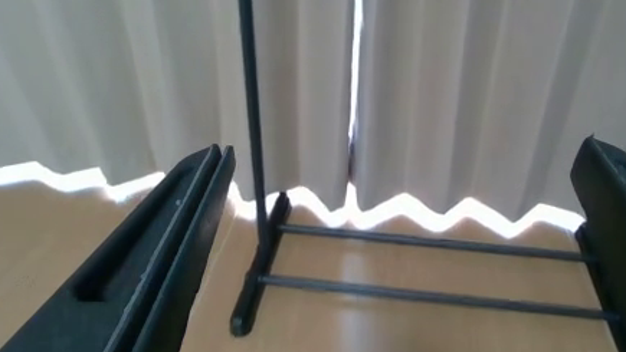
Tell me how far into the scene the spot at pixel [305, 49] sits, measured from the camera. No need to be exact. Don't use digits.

ninety-seven centimetres

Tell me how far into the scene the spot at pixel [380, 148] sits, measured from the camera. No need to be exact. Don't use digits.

one hundred four centimetres

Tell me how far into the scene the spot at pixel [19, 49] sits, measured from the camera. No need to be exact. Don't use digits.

one hundred seven centimetres

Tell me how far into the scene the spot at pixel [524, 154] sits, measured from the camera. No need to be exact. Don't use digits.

ninety-seven centimetres

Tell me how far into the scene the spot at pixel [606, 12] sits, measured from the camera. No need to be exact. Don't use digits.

eighty-two centimetres

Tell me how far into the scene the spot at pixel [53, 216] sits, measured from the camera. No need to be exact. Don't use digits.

one hundred eighteen centimetres

